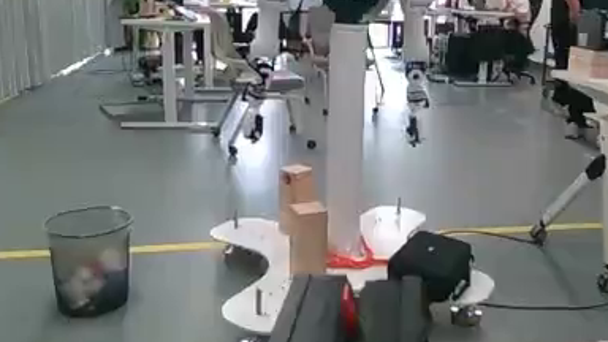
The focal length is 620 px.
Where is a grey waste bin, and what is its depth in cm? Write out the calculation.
Pixel: (91, 239)
Edge pixels: (86, 209), (103, 312)
Apparent size = √((103 - 86)² + (312 - 209)²) = 104 px
Real size ≈ 34.1 cm
Distance = focal length × real size / apparent size = 620 × 34.1 / 104 = 203.3 cm
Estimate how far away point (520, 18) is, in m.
6.736
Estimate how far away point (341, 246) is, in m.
2.091
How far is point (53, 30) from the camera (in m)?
5.991
